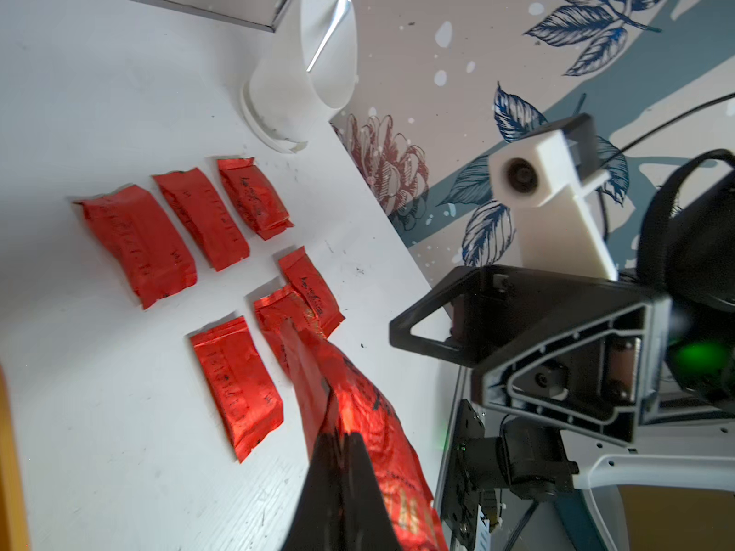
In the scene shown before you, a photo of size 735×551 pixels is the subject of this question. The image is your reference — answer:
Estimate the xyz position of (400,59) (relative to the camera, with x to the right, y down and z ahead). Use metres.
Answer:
(0.060, -0.384, 0.585)

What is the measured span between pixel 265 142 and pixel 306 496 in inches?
17.56

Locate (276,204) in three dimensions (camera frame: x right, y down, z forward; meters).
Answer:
(-0.114, -0.083, 0.373)

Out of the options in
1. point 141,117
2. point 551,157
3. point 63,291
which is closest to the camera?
point 551,157

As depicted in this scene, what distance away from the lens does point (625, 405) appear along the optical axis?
148mm

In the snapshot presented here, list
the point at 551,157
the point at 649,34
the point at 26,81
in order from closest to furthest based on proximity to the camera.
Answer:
the point at 551,157, the point at 26,81, the point at 649,34

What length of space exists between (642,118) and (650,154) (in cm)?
5.6

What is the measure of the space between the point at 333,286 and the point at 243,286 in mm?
142

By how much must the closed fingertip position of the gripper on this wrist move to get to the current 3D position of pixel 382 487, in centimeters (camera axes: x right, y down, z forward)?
(1.3, 1.4, 0.4)

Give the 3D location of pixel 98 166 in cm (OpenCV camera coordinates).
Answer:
(-23.7, -9.0, 25.0)

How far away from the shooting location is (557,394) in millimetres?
177

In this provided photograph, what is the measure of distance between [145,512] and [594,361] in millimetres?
282

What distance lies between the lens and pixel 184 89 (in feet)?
1.17

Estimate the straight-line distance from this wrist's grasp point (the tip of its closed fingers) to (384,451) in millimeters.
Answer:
18

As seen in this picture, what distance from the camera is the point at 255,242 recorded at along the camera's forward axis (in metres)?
0.35

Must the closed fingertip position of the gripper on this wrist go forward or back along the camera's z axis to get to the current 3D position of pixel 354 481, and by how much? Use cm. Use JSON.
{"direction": "back", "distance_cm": 2.4}

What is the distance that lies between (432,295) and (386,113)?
540mm

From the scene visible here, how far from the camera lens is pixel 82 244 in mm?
222

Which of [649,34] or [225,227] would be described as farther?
[649,34]

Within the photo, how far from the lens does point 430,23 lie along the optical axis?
54.6 centimetres

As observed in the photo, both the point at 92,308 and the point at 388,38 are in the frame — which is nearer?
the point at 92,308

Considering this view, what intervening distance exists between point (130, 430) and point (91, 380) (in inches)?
1.67

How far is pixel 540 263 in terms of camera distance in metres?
0.21

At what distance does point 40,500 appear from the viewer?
0.542 ft

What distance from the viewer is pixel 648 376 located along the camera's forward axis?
0.15m

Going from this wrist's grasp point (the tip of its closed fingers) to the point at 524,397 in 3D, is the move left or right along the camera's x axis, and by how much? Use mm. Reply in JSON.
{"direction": "right", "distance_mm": 76}

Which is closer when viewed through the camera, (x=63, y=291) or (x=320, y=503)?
(x=320, y=503)
